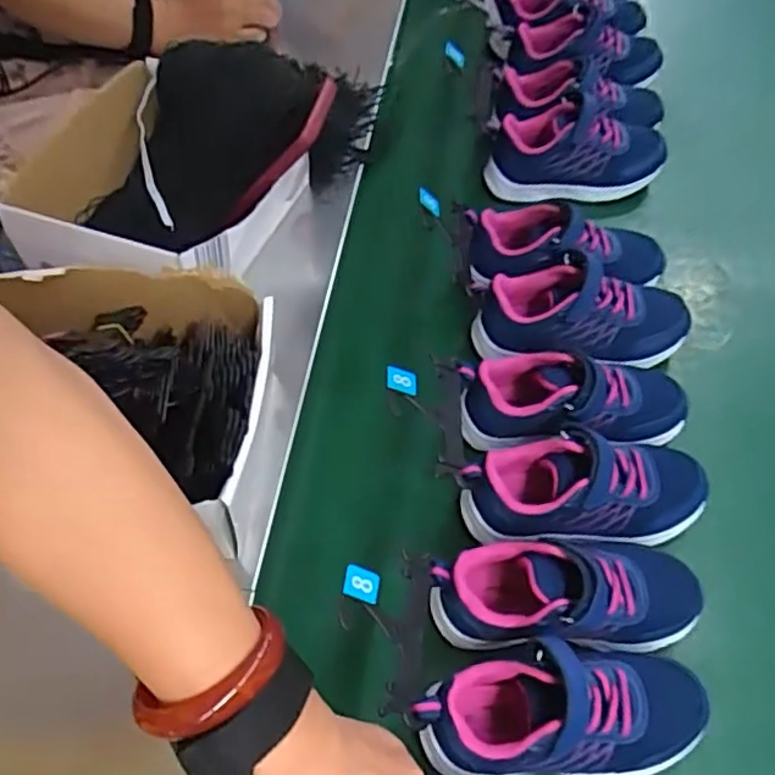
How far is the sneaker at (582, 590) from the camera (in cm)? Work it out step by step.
Edge pixels: (429, 595), (703, 597)
Physical size parallel to the image plane: about 17.6 cm
Apparent size = sqrt((703 - 429)^2 + (597 - 595)^2) = 274 px
Focal length: about 710 px
Distance = focal length * physical size / apparent size = 710 * 17.6 / 274 = 45.6 cm
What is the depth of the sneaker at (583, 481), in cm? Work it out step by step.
Edge pixels: (460, 485), (708, 490)
Physical size parallel to the image plane: about 17.3 cm
Apparent size = sqrt((708 - 460)^2 + (490 - 485)^2) = 248 px
Distance = focal length * physical size / apparent size = 710 * 17.3 / 248 = 49.5 cm
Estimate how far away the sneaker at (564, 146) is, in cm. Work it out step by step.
Edge pixels: (487, 149), (667, 153)
Physical size parallel to the image plane: about 17.6 cm
Apparent size = sqrt((667 - 487)^2 + (153 - 149)^2) = 180 px
Distance = focal length * physical size / apparent size = 710 * 17.6 / 180 = 69.4 cm
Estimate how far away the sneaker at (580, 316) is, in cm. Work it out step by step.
Edge pixels: (478, 306), (692, 320)
Physical size parallel to the image plane: about 17.4 cm
Apparent size = sqrt((692 - 478)^2 + (320 - 306)^2) = 214 px
Distance = focal length * physical size / apparent size = 710 * 17.4 / 214 = 57.7 cm
